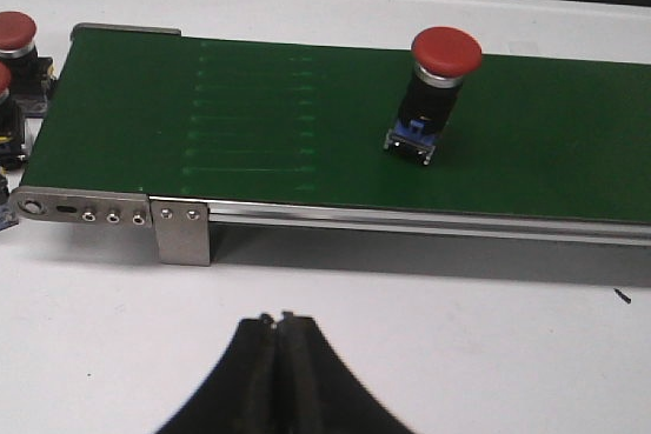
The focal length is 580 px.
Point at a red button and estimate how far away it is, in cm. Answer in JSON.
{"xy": [445, 52], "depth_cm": 30.9}
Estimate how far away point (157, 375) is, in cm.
34.6
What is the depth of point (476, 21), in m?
0.571
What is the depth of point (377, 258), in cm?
40.3
